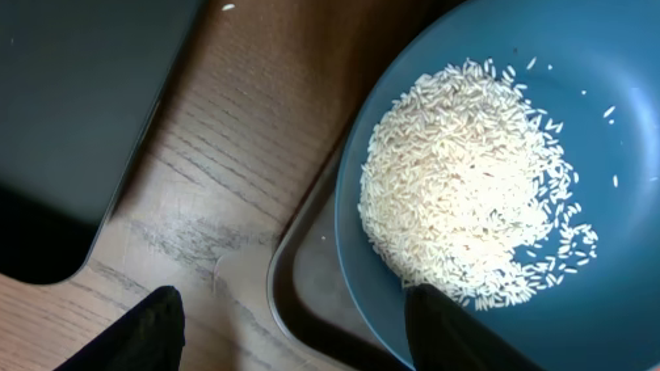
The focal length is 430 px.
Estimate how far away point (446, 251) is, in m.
0.233
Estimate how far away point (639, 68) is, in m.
0.208
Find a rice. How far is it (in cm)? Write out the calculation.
Pixel: (463, 167)
Edge pixels: (368, 238), (560, 147)
Span in pixels = sqrt((560 - 368)**2 + (238 - 147)**2) = 212 px
True span ~ 11.4 cm
Depth = focal length * true span / span in pixels = 430 * 11.4 / 212 = 23.1 cm
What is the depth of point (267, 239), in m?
0.239
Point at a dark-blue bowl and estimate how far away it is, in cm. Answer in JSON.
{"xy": [612, 25], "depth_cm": 19.5}
